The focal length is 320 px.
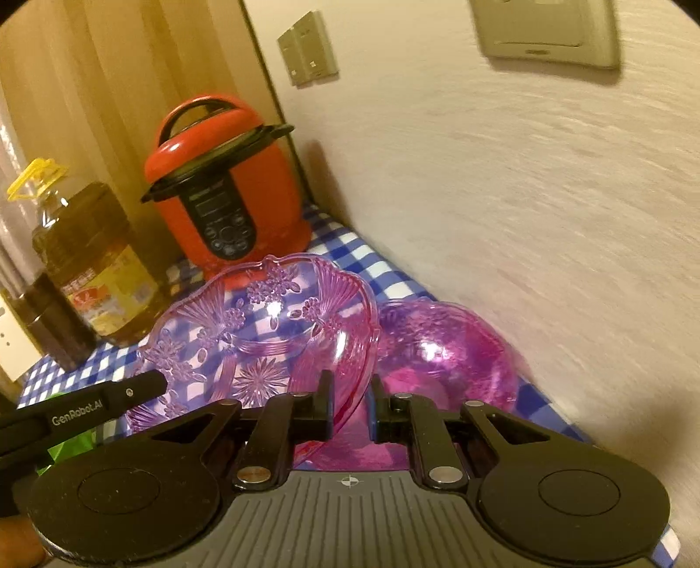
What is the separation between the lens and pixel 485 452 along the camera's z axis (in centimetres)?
6.7

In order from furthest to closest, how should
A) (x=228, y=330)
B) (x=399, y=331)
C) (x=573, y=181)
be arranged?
(x=399, y=331), (x=228, y=330), (x=573, y=181)

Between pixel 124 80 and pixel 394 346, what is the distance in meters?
0.652

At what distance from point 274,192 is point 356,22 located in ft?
0.889

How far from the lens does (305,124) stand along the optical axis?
499 millimetres

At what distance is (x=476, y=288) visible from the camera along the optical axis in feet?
0.944

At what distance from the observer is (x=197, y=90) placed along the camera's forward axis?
47.7cm

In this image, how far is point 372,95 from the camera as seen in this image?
10.76 inches

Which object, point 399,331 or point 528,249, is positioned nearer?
point 528,249

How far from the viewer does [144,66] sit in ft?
1.309

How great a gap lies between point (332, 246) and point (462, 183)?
30.9 cm

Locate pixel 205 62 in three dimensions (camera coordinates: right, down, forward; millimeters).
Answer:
(-267, -452, 451)

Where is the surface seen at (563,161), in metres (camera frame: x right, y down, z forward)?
(0.115, -0.075, 0.136)

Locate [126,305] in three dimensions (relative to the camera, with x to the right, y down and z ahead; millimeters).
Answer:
(-360, 4, 447)

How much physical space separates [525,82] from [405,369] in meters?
0.257

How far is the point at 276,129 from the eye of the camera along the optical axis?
43.1 cm

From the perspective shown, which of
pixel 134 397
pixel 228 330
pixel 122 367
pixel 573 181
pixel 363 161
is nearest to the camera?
pixel 573 181

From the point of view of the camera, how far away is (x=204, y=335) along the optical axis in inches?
8.73

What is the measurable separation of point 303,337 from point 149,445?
6.08 inches

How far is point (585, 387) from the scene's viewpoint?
192 millimetres

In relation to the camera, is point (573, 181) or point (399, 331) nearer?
point (573, 181)

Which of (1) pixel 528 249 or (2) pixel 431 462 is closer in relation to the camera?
(2) pixel 431 462

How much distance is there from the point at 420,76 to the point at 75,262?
0.511 metres
